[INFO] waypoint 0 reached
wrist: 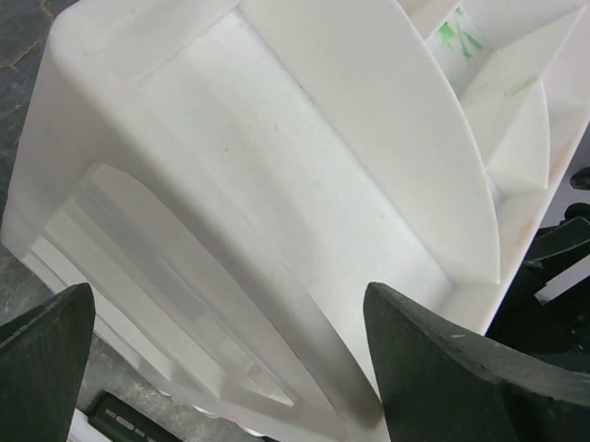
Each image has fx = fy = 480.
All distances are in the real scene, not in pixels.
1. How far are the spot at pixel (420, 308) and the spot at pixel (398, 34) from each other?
3.5 inches
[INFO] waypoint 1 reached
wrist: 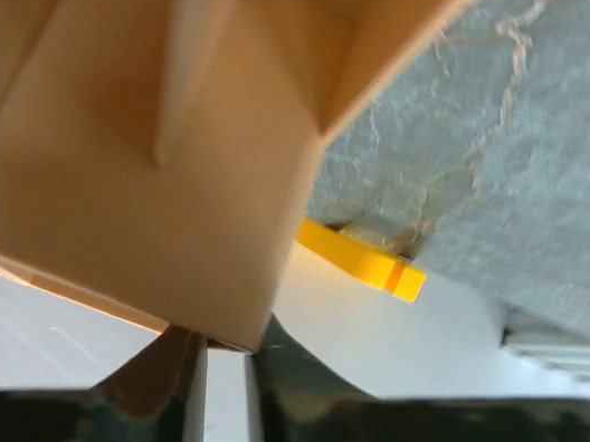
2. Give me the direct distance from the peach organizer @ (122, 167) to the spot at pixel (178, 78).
0.8 inches
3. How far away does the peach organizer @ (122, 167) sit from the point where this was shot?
3.6 inches
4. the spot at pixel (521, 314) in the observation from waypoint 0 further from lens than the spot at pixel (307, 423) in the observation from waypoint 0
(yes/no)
Yes
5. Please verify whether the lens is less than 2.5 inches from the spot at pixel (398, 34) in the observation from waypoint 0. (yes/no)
No
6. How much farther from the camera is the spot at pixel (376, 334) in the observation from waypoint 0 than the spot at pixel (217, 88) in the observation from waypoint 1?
1.7 inches
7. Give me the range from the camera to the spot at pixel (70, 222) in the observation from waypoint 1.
3.4 inches
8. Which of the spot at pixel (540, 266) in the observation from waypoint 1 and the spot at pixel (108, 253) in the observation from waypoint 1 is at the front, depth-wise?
The spot at pixel (108, 253) in the observation from waypoint 1
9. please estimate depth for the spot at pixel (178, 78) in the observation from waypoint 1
3.6 inches
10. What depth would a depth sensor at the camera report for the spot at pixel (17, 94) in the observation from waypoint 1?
3.3 inches
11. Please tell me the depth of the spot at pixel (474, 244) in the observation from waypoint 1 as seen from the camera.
9.3 inches
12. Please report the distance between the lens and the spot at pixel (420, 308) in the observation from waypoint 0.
4.8 inches
